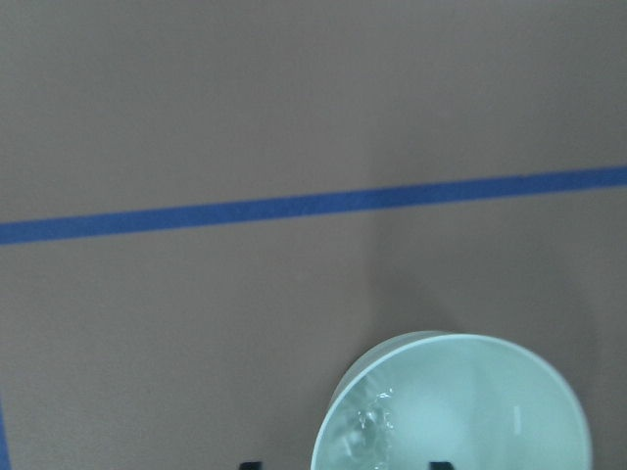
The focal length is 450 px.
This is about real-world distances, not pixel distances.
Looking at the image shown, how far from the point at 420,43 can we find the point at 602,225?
13.2cm

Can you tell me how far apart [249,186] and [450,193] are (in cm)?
10.0

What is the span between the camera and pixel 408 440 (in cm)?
23.6

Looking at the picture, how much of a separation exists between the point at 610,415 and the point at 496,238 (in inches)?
4.70

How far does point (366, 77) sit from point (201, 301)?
136 millimetres

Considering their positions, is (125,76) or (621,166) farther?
(621,166)

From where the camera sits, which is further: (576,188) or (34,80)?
(576,188)

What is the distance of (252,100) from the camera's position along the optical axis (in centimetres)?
21.7

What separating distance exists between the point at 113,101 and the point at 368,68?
0.400ft

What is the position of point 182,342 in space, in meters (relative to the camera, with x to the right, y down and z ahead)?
(-0.065, 0.052, 0.225)

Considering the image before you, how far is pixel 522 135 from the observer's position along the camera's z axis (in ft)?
0.748

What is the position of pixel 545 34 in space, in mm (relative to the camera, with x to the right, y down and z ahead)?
(114, -100, 224)

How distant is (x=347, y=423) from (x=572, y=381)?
0.403ft

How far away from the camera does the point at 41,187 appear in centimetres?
21.4

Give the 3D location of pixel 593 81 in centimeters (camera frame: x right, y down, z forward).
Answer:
(14.1, -7.8, 22.8)

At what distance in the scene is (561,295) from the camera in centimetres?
23.7

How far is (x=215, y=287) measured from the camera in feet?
0.734

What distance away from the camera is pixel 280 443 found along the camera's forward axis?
0.234 m

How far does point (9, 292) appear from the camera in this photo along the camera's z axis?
21.7 cm

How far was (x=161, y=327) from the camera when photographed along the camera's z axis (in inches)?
8.81
